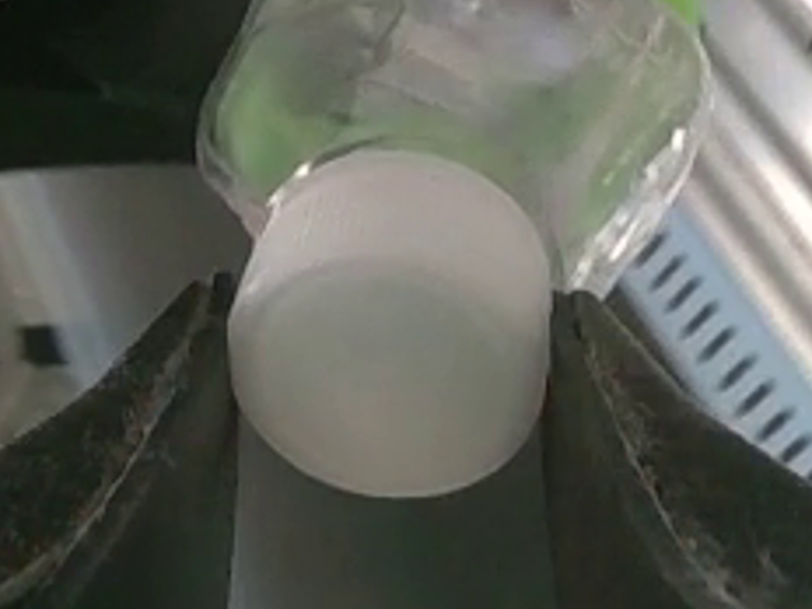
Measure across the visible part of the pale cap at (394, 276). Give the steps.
Physical size ≈ 3.4 cm
Edges: (375, 493), (406, 152)
Apparent size = √((406 - 375)² + (493 - 152)²) = 342 px
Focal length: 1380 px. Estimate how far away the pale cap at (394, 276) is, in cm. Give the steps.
Depth = focal length × physical size / apparent size = 1380 × 3.4 / 342 = 13.7 cm
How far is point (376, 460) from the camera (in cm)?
13.5
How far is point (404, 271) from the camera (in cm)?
12.9
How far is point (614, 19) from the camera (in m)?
0.172
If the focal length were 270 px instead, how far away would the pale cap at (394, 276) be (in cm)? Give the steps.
Depth = focal length × physical size / apparent size = 270 × 3.4 / 342 = 2.7 cm
